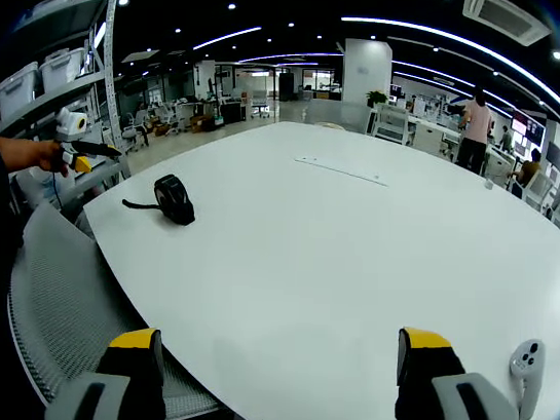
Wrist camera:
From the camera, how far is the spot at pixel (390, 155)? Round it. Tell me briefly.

Seen from the camera, the spot at pixel (390, 155) lies at a depth of 79 cm.

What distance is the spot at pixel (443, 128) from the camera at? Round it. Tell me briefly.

Looking through the camera, the spot at pixel (443, 128) is about 246 cm away.

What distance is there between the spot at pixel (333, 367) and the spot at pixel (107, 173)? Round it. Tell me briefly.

Between the spot at pixel (333, 367) and the spot at pixel (107, 173), the distance is 126 cm.

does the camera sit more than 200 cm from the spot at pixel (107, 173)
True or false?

false

